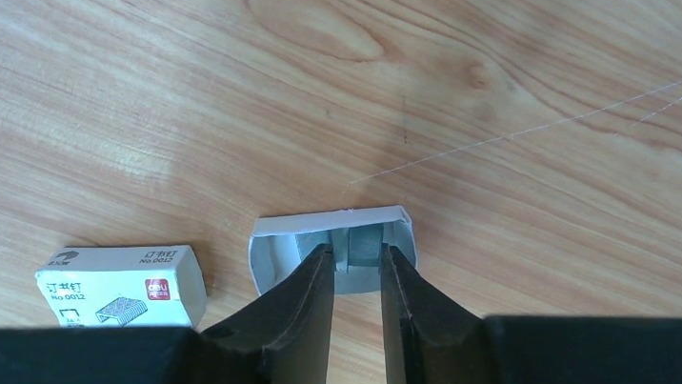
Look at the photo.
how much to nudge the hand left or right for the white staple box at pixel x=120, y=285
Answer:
Left by 7.9 cm
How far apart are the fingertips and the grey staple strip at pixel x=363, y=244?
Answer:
1.1 cm
